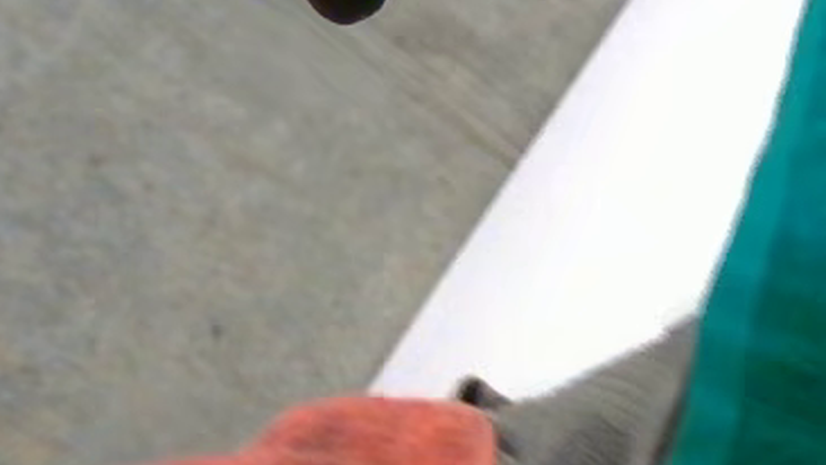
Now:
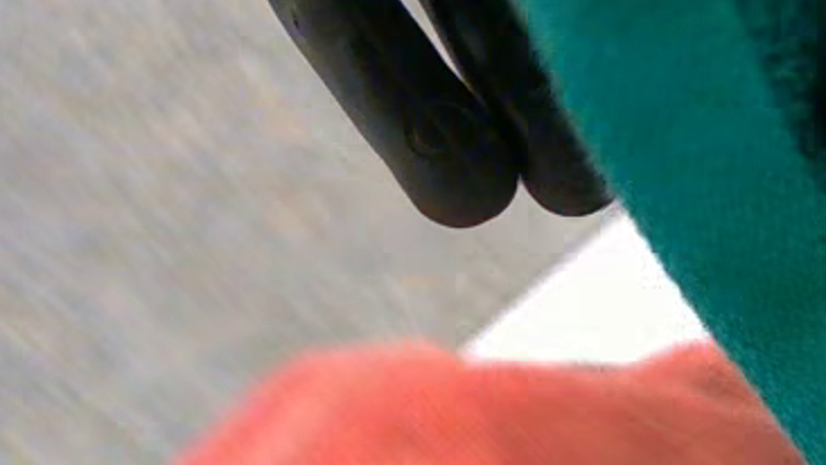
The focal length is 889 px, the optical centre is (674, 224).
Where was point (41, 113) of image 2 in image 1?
out of view
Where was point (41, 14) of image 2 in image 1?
out of view
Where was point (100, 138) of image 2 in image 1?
out of view
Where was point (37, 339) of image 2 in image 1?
out of view
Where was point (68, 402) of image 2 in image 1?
out of view
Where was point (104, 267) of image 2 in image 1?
out of view
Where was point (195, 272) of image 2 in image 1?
out of view
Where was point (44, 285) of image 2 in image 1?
out of view
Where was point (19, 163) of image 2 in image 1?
out of view
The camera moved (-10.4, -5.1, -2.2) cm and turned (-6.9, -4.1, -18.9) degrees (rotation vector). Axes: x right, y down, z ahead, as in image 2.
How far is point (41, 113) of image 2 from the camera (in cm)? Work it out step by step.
In image 1: out of view, so can't triangulate
Depth by eye ≈ 48.2 cm
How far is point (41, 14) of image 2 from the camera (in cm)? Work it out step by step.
In image 1: out of view, so can't triangulate
Depth by eye ≈ 46.9 cm
